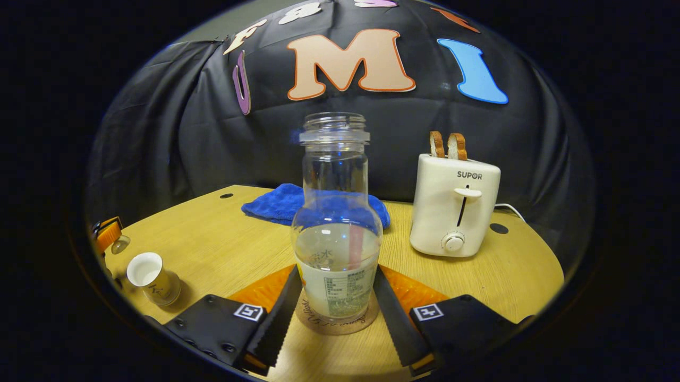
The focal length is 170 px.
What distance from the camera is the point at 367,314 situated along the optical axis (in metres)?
0.132

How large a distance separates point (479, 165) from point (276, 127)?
58.6cm

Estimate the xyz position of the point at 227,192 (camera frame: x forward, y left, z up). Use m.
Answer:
(0.635, 0.502, 0.020)

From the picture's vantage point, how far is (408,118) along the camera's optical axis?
1.178 feet

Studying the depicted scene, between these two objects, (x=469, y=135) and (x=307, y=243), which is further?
(x=469, y=135)

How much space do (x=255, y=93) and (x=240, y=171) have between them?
15.67 inches

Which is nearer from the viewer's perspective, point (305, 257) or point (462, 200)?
point (305, 257)

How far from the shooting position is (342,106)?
409mm

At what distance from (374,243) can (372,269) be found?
0.84 inches

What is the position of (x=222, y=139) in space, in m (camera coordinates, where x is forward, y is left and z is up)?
(0.646, 0.583, 0.321)

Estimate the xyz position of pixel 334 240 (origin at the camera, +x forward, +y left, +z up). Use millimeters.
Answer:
(86, 3, -26)

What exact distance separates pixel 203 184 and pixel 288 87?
2.757 ft

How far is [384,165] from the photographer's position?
1.437ft

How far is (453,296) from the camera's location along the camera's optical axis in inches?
5.37

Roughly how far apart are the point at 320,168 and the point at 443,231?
0.670ft

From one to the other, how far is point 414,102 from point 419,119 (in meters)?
0.055

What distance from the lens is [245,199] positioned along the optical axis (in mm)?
529

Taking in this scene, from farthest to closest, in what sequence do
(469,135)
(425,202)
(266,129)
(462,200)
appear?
(266,129) > (469,135) > (425,202) > (462,200)

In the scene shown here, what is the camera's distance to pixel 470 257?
7.89 inches

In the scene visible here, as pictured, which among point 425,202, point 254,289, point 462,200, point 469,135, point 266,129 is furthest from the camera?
point 266,129

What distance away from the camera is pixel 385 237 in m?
0.296

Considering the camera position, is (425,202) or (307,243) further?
(425,202)

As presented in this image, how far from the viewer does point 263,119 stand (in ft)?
1.721
